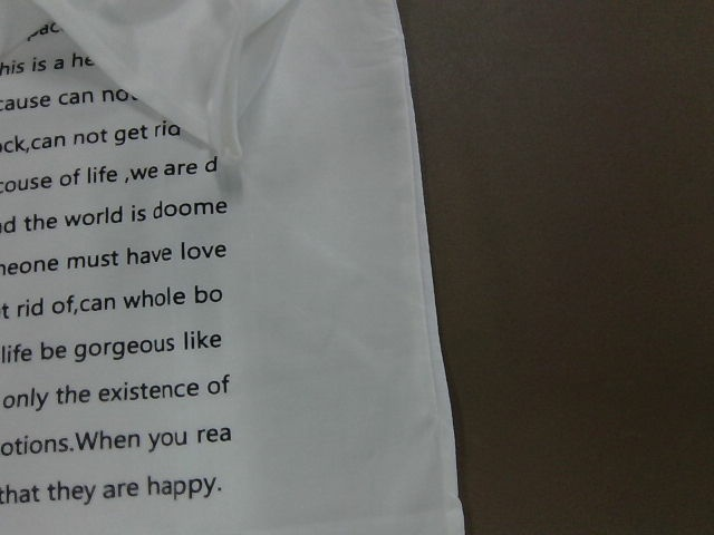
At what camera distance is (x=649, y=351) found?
0.242 metres

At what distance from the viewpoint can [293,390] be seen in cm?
24.9

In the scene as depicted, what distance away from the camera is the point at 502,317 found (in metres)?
0.249

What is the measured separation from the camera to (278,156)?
0.882ft

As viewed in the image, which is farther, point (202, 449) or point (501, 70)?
point (501, 70)

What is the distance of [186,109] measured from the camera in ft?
0.890

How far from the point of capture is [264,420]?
0.810ft

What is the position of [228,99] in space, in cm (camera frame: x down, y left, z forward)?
(-8.7, 6.8, 27.1)

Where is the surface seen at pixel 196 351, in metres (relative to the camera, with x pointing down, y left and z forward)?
(0.042, 0.079, 0.253)

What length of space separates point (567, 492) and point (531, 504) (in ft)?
0.056

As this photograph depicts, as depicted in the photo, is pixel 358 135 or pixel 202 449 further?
pixel 358 135

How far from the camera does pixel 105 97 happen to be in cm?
27.8

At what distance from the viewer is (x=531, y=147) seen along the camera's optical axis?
26.2cm

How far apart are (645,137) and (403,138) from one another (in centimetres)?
12.1

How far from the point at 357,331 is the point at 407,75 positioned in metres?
0.137

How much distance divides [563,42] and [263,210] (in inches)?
7.08

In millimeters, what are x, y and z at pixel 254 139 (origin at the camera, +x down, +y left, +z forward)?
(-66, 54, 270)

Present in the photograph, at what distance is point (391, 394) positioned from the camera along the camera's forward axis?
245 millimetres

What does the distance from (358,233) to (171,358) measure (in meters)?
0.111
